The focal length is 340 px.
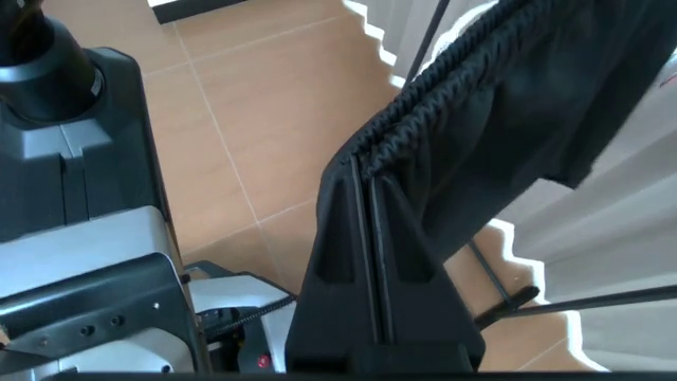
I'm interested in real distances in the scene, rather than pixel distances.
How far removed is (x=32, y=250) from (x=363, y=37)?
1689mm

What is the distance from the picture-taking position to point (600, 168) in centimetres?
85.6

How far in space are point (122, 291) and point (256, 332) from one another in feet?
2.080

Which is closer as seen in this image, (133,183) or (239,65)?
(133,183)

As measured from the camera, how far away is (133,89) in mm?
430

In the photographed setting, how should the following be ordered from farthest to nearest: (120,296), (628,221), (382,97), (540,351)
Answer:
1. (382,97)
2. (540,351)
3. (628,221)
4. (120,296)

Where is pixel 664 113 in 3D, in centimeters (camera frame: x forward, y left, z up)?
(67.0, -65.6, 15.2)

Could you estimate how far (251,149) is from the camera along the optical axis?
4.655ft

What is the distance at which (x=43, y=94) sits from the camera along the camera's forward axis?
33.6 cm

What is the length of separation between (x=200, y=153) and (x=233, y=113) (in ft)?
0.754

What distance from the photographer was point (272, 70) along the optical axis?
1597mm

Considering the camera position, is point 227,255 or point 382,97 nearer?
point 227,255

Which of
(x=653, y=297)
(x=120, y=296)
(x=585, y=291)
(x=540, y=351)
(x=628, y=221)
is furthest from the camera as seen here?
(x=540, y=351)

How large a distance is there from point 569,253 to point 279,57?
141.7 cm

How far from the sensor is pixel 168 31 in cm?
163.3

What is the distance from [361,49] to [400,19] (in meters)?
0.311

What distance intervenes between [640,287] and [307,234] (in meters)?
0.977

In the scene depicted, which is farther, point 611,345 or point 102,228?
point 611,345

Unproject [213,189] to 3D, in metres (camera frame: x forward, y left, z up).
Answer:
(1.336, 0.468, 0.003)

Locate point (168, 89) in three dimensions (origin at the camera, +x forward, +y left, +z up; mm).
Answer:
(1501, 722, 443)

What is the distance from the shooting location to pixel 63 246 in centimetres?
33.3

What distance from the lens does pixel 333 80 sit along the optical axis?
1.602m

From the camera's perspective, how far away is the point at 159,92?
4.893ft
